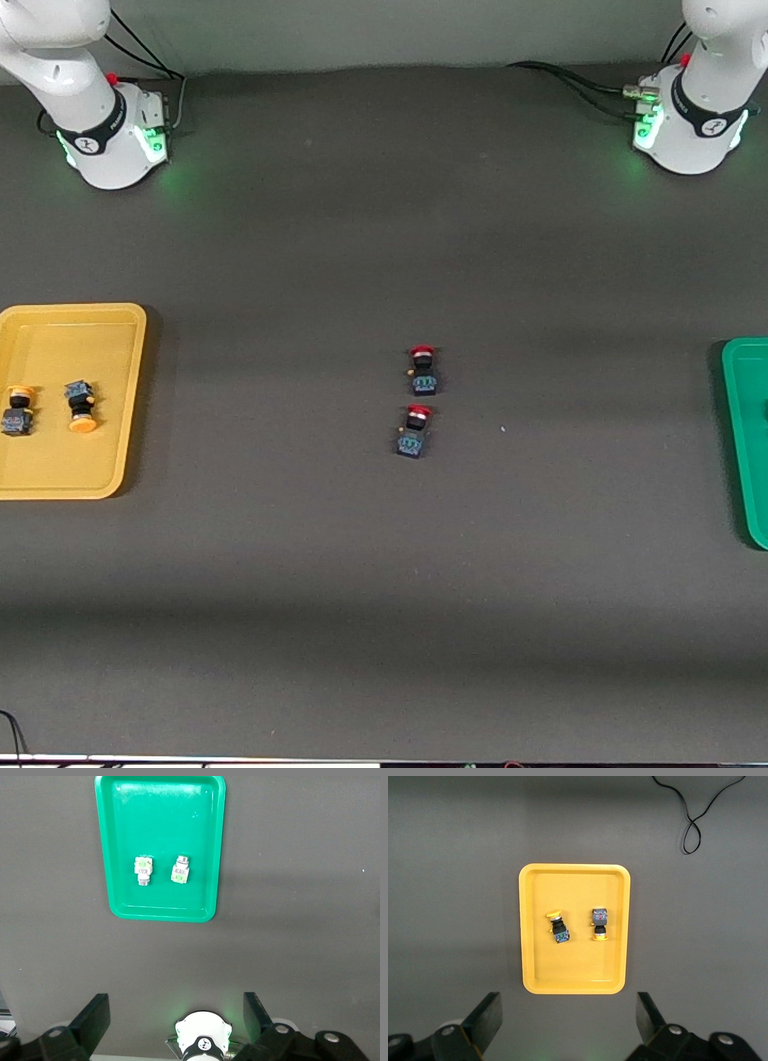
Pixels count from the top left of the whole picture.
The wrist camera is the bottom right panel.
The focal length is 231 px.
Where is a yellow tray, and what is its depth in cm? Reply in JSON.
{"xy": [571, 888], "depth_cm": 57.6}
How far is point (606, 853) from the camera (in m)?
0.562
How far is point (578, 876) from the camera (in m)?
0.571
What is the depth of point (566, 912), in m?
0.587
